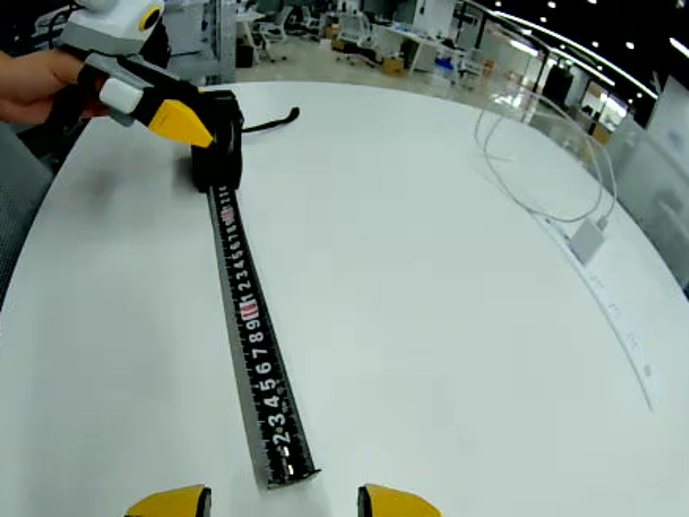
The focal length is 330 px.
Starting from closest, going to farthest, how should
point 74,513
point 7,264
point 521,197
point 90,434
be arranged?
point 74,513
point 90,434
point 7,264
point 521,197

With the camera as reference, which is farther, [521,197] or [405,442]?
[521,197]

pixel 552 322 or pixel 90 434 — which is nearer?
pixel 90 434

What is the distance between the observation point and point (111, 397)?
140 millimetres

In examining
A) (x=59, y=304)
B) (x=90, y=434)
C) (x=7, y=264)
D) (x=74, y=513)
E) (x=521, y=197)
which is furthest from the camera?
(x=521, y=197)

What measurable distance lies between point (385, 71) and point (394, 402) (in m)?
4.210

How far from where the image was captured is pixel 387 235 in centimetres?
28.2

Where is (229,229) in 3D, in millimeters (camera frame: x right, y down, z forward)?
(-86, -24, 243)

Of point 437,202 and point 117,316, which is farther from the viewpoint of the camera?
point 437,202

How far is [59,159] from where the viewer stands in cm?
97.1

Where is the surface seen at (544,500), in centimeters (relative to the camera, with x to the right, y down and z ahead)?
(14.4, 14.5, 14.8)

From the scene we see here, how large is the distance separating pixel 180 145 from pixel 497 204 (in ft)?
1.244

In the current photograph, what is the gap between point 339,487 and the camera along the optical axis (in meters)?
0.139

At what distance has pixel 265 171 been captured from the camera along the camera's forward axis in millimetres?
321

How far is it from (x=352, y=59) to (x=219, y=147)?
4.411 meters

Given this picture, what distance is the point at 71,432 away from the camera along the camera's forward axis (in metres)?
0.118

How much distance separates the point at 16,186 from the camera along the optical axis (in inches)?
8.97

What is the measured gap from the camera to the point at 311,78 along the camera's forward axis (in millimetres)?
2923

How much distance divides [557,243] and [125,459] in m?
0.468

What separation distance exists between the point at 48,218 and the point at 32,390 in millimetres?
193

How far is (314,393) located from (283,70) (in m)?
3.582

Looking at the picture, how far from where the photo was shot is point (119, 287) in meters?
0.193

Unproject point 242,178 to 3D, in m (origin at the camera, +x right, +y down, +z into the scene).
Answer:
(-0.095, -0.079, 0.305)
